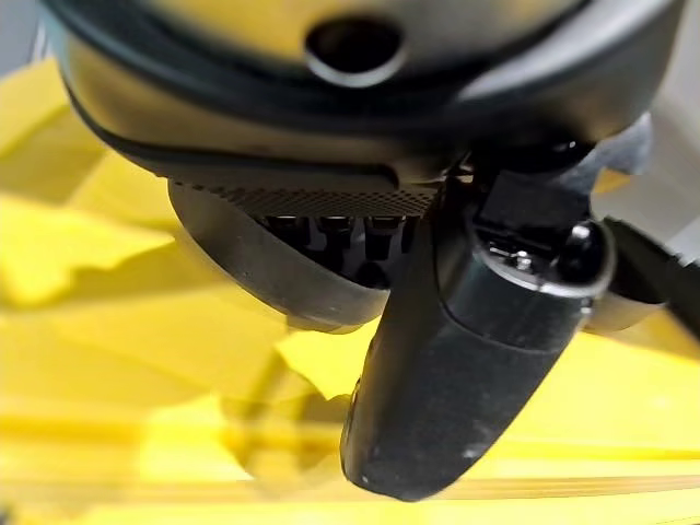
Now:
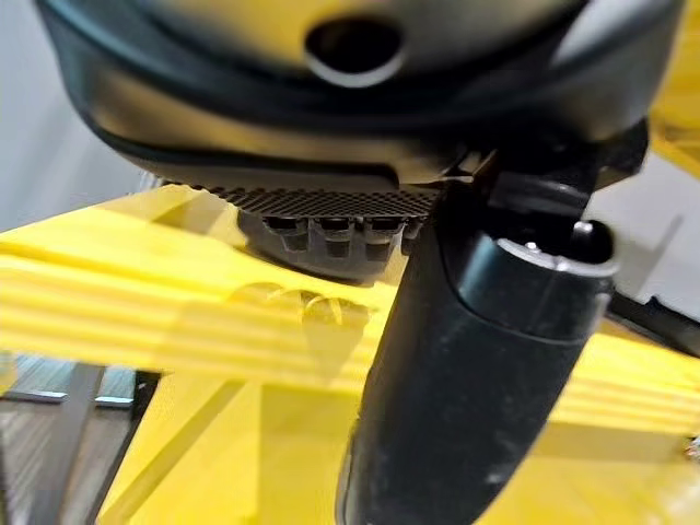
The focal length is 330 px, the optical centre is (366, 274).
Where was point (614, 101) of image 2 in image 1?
on the gripper
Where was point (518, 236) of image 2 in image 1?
on the gripper
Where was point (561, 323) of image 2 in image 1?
on the gripper
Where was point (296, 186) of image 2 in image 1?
on the gripper
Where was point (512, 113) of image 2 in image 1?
on the gripper
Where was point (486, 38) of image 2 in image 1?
on the gripper
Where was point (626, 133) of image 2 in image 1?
on the gripper
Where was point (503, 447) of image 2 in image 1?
on the gripper
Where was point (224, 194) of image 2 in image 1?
on the gripper
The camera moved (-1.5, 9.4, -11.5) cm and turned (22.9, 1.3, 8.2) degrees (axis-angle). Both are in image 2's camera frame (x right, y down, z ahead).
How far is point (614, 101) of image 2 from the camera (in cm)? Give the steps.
In image 1: it moves with the camera, so can't triangulate
Depth by eye ≈ 5.3 cm
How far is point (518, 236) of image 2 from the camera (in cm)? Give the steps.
In image 1: it moves with the camera, so can't triangulate
Depth by eye ≈ 6.2 cm
